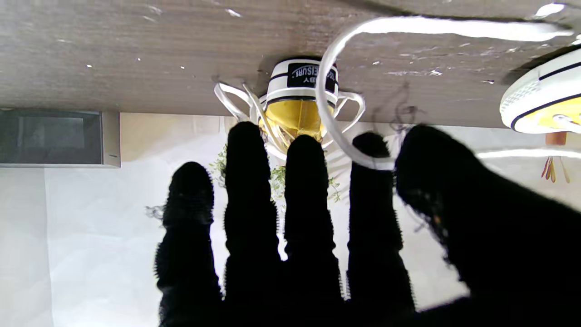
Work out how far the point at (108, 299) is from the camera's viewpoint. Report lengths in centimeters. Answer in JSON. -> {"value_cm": 51.7}
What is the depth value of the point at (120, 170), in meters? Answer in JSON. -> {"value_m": 0.533}
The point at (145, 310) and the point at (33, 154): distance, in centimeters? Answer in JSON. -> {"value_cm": 39.0}
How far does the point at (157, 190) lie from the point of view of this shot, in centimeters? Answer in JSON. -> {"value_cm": 54.2}
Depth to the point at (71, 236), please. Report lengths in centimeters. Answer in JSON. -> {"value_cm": 50.7}
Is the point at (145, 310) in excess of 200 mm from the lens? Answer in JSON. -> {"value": true}
